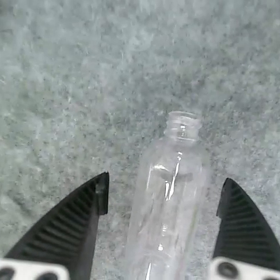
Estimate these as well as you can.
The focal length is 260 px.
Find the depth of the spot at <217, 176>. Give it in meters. Somewhere near 0.18 m.
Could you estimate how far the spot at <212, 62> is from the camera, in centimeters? Estimated at 16 cm.
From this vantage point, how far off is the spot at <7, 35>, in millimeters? 148 mm, roughly.
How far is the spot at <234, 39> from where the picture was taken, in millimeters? 157 mm, roughly.
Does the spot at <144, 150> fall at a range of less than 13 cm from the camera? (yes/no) No
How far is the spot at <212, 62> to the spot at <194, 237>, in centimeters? Best guess: 13 cm.
